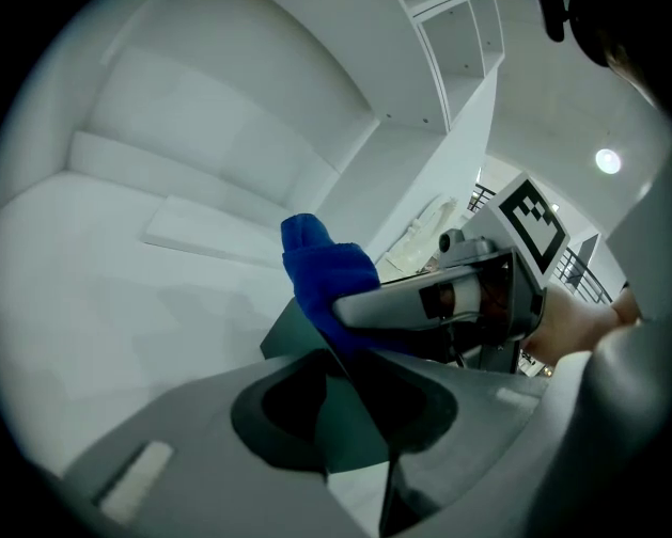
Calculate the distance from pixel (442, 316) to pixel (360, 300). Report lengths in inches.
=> 2.2 in
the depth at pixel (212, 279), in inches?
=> 7.4 in
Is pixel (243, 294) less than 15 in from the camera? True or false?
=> true
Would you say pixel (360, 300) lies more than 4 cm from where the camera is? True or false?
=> true
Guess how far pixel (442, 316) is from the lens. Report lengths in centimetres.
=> 9.2 cm
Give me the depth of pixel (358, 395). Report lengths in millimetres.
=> 87 mm
